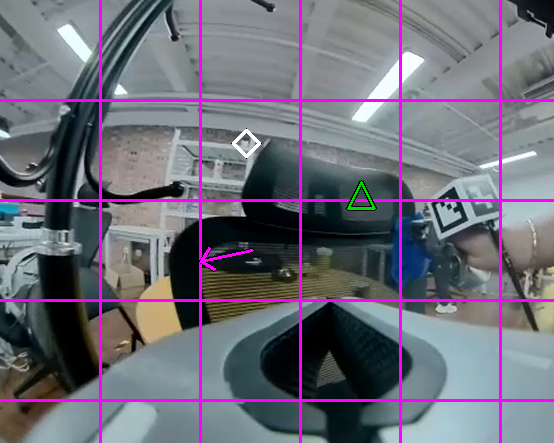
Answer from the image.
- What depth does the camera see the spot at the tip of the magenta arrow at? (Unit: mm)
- 251 mm
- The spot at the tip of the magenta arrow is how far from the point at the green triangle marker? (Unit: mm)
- 296 mm
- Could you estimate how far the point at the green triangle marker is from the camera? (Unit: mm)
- 331 mm
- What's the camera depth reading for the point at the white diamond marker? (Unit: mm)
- 2151 mm
